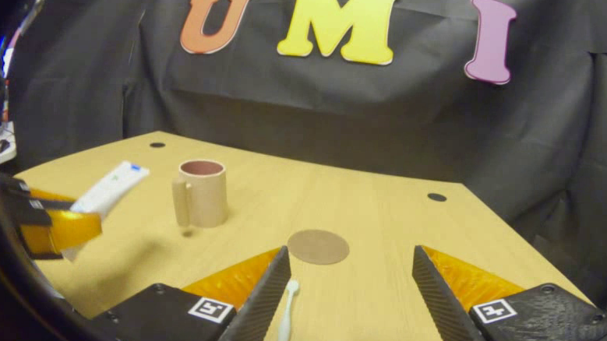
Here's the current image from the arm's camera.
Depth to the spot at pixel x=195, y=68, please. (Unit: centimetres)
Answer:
Estimated at 77.3 cm.
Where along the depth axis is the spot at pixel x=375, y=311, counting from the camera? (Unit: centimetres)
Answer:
24.8 cm or so.
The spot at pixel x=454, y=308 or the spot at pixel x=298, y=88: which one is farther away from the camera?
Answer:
The farther one is the spot at pixel x=298, y=88.
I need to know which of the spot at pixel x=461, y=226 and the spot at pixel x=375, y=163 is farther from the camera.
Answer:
I'd go with the spot at pixel x=375, y=163.
